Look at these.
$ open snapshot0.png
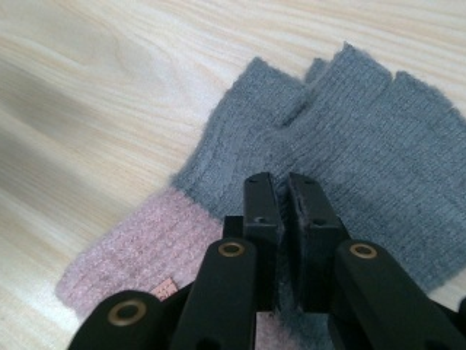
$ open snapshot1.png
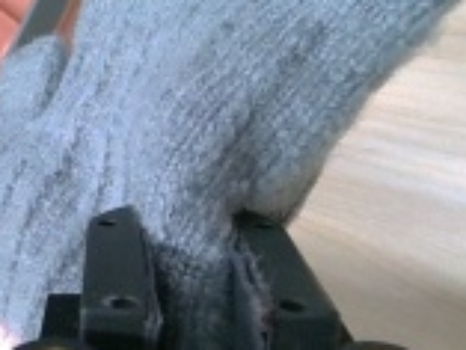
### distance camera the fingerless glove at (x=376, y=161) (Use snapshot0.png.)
102 mm

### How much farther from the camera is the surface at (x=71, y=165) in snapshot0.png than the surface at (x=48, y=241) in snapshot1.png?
60 mm

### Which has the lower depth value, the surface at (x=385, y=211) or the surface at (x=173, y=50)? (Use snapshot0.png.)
the surface at (x=385, y=211)

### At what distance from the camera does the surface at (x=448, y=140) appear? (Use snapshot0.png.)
103 mm

